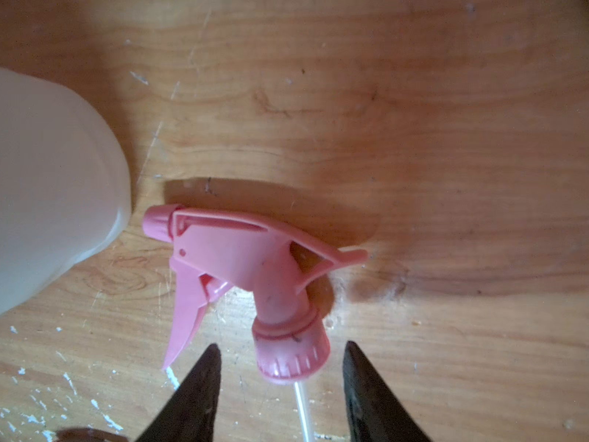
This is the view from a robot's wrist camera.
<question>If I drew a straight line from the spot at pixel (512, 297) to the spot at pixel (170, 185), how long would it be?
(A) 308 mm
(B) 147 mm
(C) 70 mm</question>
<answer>B</answer>
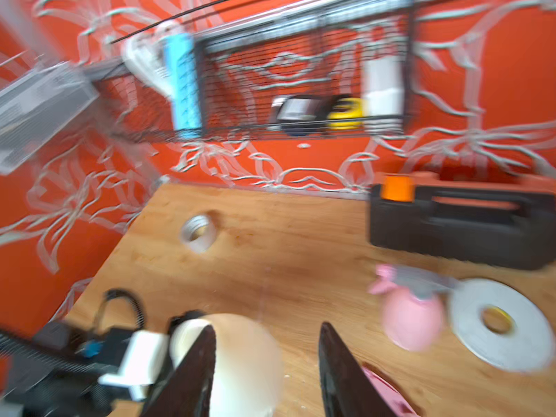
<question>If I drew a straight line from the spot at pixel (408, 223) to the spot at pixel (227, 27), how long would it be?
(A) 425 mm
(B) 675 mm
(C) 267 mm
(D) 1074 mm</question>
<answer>A</answer>
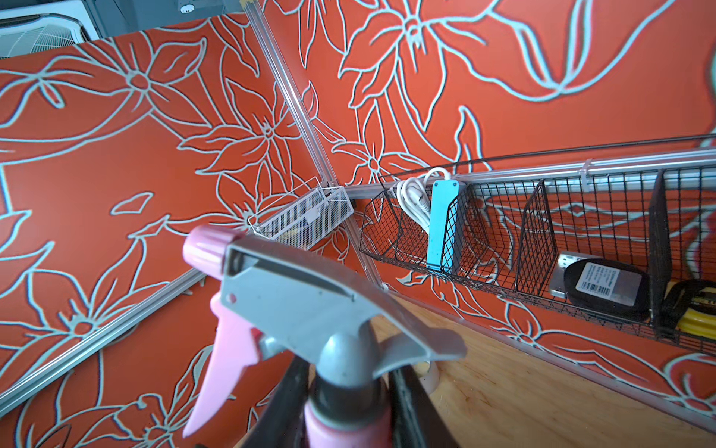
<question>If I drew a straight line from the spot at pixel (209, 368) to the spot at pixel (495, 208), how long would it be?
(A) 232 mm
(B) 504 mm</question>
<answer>B</answer>
